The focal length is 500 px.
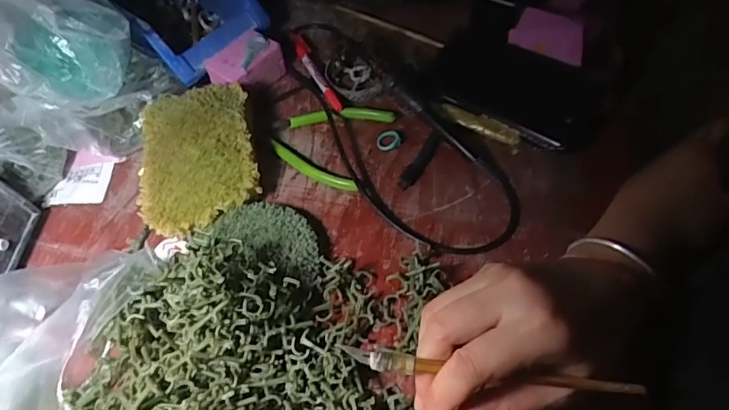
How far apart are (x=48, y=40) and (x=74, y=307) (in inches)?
9.20

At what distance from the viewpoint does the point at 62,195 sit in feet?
1.513

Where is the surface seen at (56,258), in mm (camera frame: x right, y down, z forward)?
(-262, 46, 423)

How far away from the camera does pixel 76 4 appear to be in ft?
1.405

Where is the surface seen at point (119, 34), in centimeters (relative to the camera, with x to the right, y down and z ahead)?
(-21.0, -14.6, 42.6)

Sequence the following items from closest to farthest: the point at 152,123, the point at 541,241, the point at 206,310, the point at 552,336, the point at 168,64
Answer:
the point at 552,336, the point at 206,310, the point at 541,241, the point at 152,123, the point at 168,64

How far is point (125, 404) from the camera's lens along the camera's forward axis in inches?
12.45

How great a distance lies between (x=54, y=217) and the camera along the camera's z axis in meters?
0.451

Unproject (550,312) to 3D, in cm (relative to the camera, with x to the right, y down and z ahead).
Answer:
(9.1, 5.3, 24.4)

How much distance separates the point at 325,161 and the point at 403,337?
18.5cm

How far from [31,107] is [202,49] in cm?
16.4

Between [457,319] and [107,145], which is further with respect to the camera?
[107,145]

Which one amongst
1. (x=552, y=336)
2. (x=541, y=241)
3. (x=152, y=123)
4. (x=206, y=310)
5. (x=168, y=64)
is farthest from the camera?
(x=168, y=64)

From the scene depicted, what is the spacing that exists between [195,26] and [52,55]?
183mm

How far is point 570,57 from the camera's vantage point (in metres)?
0.480

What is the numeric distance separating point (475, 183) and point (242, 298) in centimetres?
22.6

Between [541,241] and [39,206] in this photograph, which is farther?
[39,206]

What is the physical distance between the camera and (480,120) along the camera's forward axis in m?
0.466

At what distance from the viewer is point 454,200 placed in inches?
16.99

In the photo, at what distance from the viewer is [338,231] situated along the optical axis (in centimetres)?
42.3

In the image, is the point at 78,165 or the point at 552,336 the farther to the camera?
the point at 78,165

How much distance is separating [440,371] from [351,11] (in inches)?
18.35

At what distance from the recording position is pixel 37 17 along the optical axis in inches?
15.71
